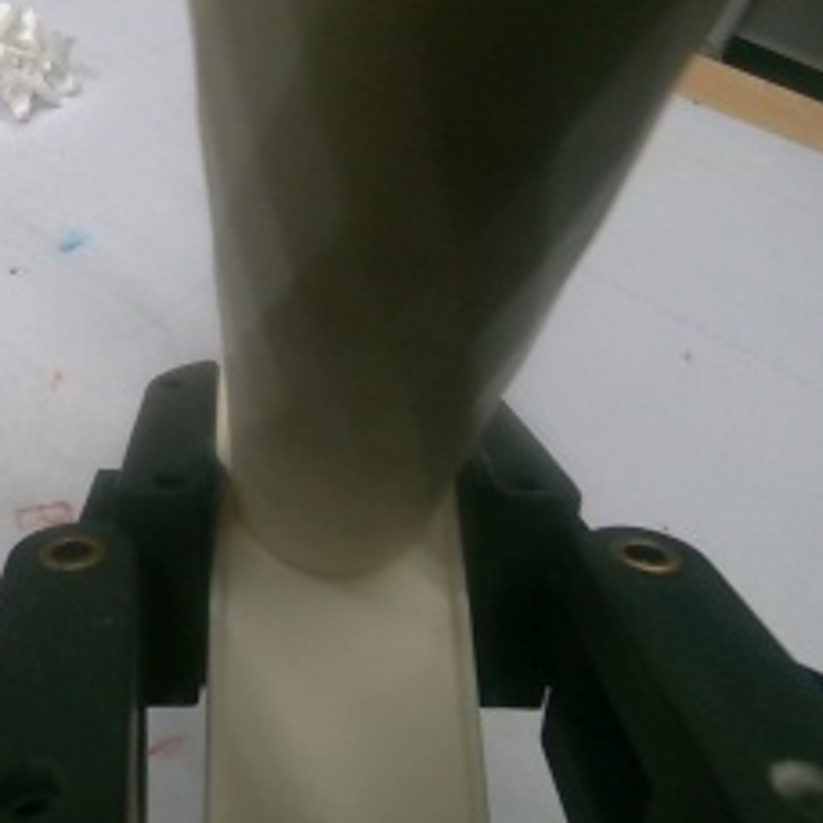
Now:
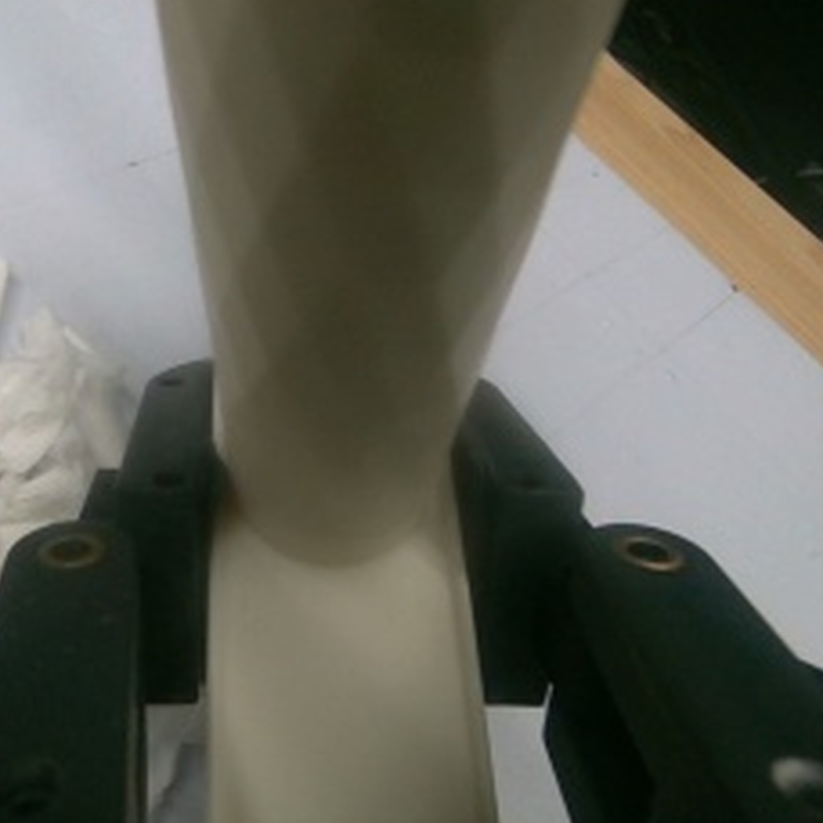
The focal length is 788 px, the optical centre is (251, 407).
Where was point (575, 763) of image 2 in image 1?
on the gripper
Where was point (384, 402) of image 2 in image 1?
moved
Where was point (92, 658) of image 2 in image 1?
on the gripper
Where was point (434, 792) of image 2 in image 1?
moved
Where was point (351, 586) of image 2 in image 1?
moved
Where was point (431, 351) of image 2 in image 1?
on the gripper
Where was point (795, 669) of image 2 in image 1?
on the gripper
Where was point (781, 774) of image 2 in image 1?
on the gripper
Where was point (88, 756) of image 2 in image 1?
on the gripper
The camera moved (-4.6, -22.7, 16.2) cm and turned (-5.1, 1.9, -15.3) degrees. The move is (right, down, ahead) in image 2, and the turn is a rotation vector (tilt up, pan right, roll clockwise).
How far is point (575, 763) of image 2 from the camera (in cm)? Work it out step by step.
Match in image 1: it moves with the camera, so can't triangulate
Depth by eye ~ 7.1 cm
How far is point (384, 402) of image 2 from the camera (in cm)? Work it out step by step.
Match in image 1: it moved, so can't triangulate
Depth by eye ~ 6.8 cm
